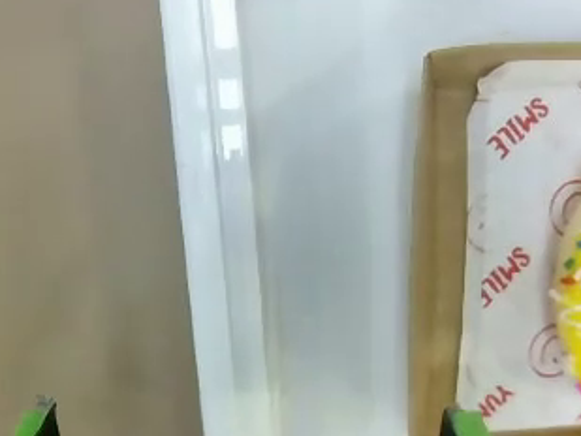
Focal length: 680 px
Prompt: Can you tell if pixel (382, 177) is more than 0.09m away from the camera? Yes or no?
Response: yes

